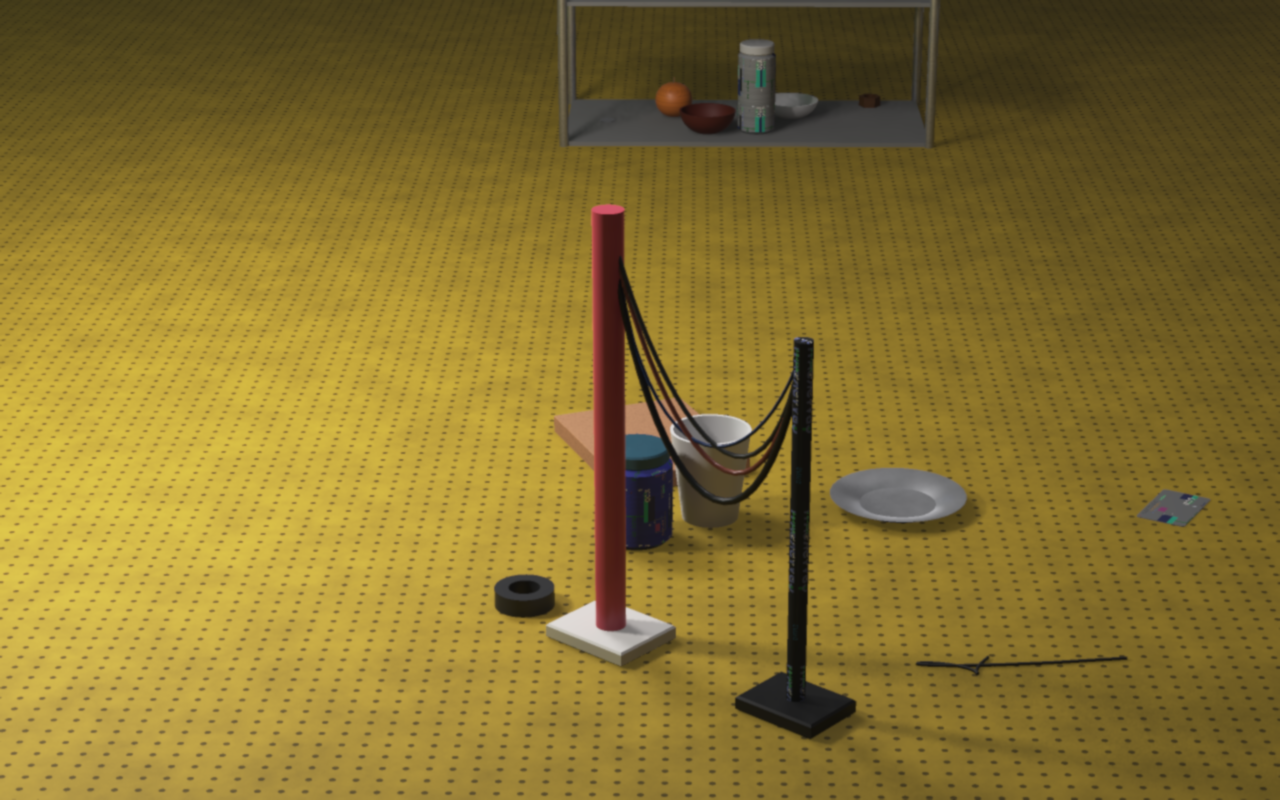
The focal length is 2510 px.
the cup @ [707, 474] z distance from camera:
264 cm
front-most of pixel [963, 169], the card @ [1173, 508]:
The card @ [1173, 508]
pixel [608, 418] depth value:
233 cm
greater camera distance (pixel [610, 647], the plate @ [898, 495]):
The plate @ [898, 495]
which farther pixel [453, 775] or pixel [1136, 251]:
Pixel [1136, 251]
